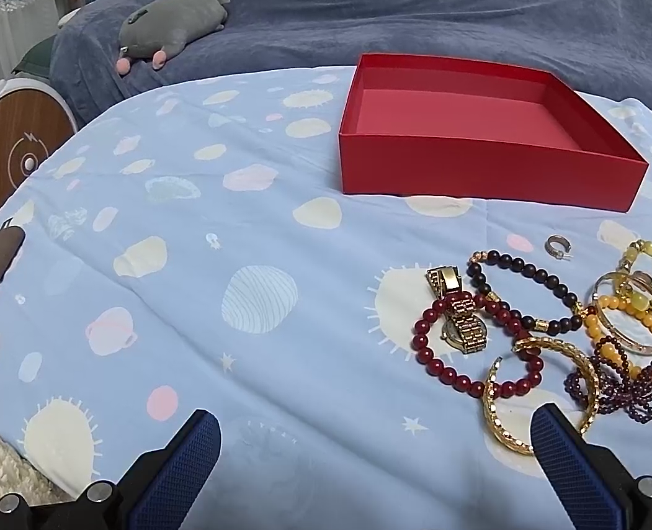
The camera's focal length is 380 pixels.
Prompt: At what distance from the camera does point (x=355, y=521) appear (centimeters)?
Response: approx. 12.5 cm

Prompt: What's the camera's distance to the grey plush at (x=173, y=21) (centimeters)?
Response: approx. 94.1 cm

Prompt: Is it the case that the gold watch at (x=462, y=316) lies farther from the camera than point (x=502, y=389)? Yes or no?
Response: yes

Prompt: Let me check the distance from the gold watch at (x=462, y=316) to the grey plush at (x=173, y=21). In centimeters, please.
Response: approx. 122.3 cm

